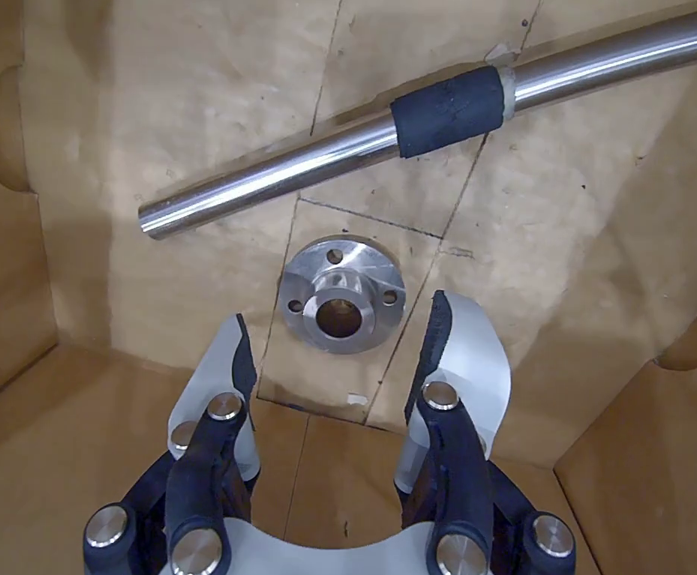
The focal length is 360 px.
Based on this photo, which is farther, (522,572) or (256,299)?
(256,299)

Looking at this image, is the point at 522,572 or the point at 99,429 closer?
the point at 522,572

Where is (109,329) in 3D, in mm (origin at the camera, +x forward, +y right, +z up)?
(175, -121, -21)

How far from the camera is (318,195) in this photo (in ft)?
0.465

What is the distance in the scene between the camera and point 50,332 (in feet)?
0.571

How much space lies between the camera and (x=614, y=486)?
6.13 inches

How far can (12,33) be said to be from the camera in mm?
119

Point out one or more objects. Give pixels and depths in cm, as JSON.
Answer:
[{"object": "steel rod", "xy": [302, 162], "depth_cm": 12.4}, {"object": "metal flange", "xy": [341, 296], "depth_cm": 14.8}]

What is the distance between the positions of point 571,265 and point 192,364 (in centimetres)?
18.4

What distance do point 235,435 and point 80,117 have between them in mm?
134

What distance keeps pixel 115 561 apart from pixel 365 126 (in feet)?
0.414

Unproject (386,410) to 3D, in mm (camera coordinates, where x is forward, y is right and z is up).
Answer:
(185, 17, -65)

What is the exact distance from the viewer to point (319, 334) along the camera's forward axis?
158 mm

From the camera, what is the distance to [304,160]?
12.3cm

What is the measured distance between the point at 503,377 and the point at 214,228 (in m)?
0.123

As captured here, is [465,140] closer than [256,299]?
Yes

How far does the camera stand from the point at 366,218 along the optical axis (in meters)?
0.144

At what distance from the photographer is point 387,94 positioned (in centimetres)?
12.5
